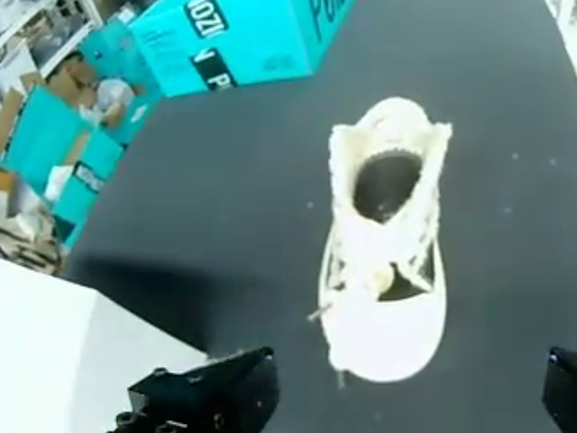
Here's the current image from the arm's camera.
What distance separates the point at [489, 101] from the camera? 38.6 cm.
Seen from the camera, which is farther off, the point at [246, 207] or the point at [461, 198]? The point at [246, 207].
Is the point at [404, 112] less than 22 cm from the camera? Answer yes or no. No.
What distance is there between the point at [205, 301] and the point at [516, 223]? 30.5 cm.
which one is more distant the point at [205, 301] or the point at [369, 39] The point at [369, 39].
